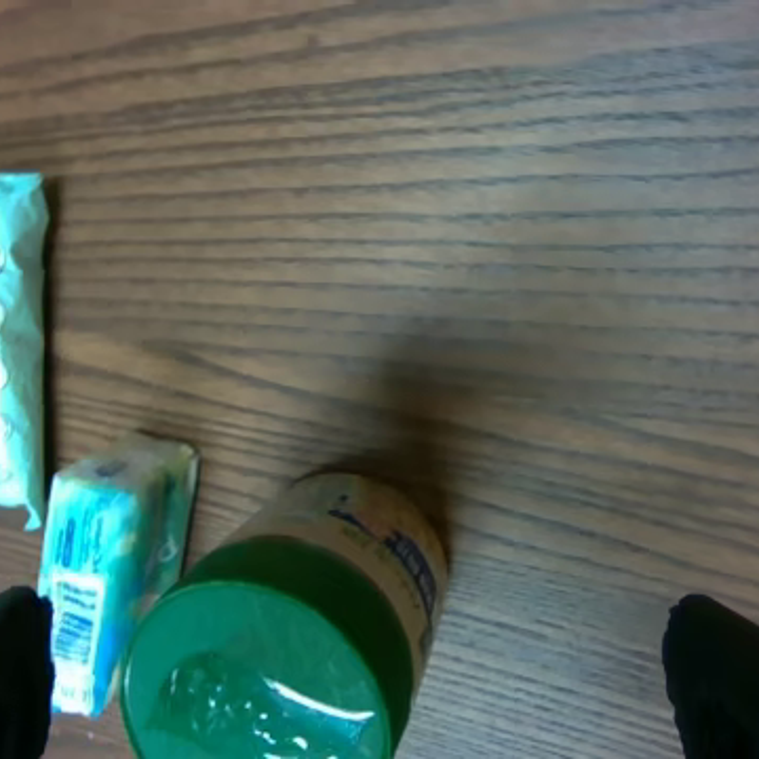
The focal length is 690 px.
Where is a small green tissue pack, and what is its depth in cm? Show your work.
Position in the image: (121, 496)
Endpoints: (85, 713), (132, 435)
Size in pixels = √((132 - 85)² + (713 - 435)²) = 282 px
Actual size ≈ 8.5 cm
Distance = focal length × actual size / size in pixels = 690 × 8.5 / 282 = 20.8 cm
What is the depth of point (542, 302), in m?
0.20
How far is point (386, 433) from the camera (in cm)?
22.1
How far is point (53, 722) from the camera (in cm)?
27.6
